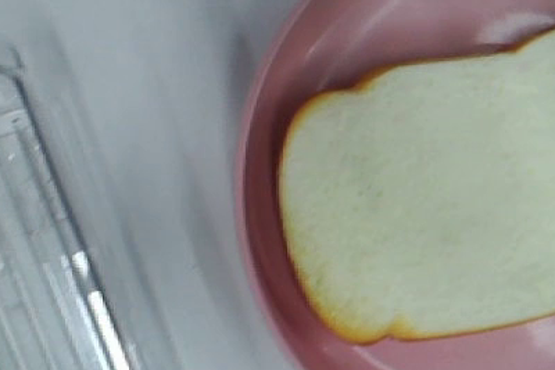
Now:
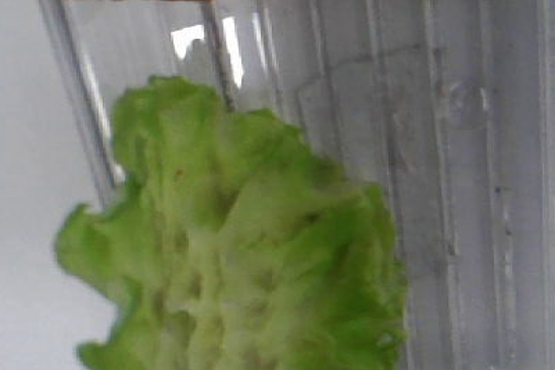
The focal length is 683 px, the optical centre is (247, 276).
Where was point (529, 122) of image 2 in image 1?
[4, 348]
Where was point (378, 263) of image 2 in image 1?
out of view
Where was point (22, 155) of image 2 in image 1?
out of view
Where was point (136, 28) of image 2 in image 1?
out of view
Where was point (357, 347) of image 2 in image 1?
out of view
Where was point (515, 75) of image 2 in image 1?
out of view
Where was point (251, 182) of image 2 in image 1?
out of view
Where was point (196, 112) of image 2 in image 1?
out of view
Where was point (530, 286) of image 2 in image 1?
out of view
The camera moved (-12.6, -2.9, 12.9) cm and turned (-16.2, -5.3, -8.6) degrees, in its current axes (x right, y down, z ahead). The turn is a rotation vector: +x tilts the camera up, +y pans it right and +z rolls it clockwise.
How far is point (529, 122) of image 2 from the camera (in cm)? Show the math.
Match in image 1: (4, 348)
Lens distortion: small
Without the rotation = (4, 348) rotated by (16.2, 5.3, 8.6) degrees = (76, 122)
Parallax in x = 76 - 529 = -453 px
Pixels from centre = 76 - 247 = -171 px
Depth = (focal length * move right - pixels from centre * move ahead) / parallax = (683 * (-12.6) - (-171) * 12.9) / (-453) = (-8605.8 - (-2205.9)) / (-453) = -6399.9 / (-453) = 14.1 cm
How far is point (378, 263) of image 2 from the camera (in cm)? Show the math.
Match in image 1: out of view, so can't triangulate
Depth ≈ 14.9 cm
